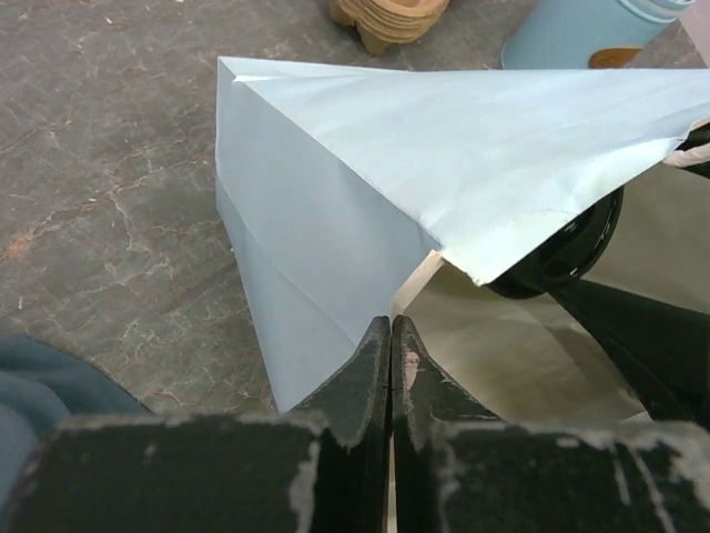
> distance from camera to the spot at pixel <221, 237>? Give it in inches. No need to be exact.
14 inches
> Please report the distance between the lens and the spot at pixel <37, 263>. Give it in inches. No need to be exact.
13 inches
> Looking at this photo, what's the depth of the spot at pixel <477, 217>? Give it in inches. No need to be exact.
5 inches
